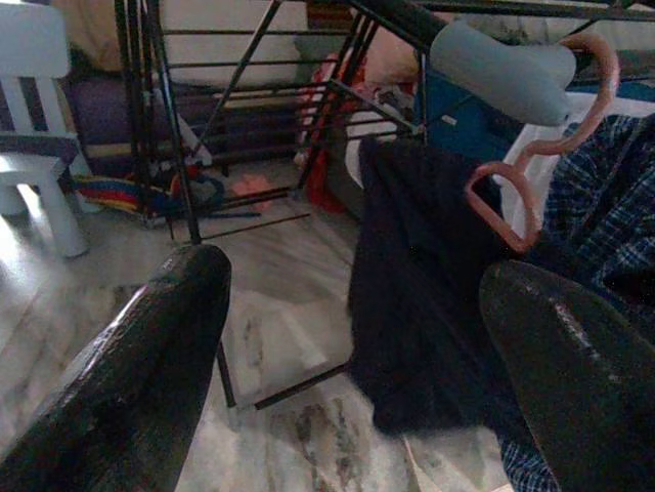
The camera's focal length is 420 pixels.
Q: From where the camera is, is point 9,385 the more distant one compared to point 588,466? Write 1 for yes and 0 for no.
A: 1
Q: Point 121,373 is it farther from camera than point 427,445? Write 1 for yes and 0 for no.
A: 0
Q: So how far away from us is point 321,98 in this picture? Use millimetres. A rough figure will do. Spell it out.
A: One thousand two hundred sixty-four millimetres
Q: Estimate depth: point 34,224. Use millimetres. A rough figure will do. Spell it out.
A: One thousand three hundred eighteen millimetres
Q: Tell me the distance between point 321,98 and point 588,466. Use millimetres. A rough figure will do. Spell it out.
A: One thousand two hundred ninety-two millimetres
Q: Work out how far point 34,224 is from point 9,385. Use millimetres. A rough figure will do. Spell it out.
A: Six hundred sixteen millimetres
